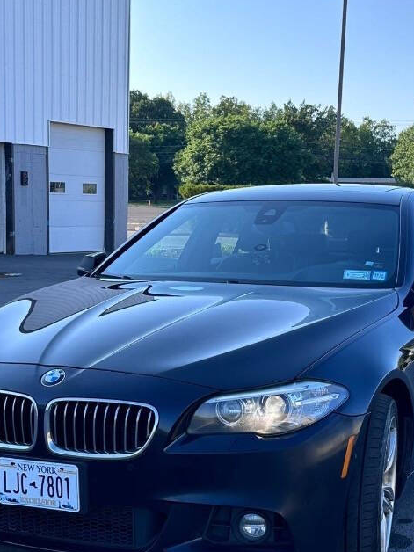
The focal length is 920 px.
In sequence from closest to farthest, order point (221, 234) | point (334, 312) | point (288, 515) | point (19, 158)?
point (288, 515), point (334, 312), point (221, 234), point (19, 158)

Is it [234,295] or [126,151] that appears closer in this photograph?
[234,295]

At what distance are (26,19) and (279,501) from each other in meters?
20.5

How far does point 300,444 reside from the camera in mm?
3035

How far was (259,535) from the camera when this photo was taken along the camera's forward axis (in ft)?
10.1

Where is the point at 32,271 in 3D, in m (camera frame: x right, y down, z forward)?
(-3.40, -0.09, 18.09)

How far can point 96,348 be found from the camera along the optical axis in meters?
3.37

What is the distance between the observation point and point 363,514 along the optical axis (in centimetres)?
327

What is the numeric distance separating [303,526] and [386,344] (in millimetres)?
860

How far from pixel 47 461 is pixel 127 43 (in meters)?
23.1

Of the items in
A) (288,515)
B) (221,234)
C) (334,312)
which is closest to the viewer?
(288,515)

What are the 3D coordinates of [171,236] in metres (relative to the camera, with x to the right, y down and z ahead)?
(-0.19, -0.22, 5.08)

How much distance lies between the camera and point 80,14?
23.4 meters

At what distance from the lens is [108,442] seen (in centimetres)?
309

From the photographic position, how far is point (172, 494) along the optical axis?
301 centimetres

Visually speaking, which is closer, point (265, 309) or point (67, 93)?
point (265, 309)

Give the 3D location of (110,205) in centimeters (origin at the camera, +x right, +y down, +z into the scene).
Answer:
(-260, -190, 2496)

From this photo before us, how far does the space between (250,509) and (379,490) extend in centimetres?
58

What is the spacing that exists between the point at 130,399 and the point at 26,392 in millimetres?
384

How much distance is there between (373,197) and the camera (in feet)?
15.9

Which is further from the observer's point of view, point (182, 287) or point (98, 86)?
point (98, 86)

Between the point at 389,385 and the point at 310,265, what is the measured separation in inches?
41.4

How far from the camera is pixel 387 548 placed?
362 cm
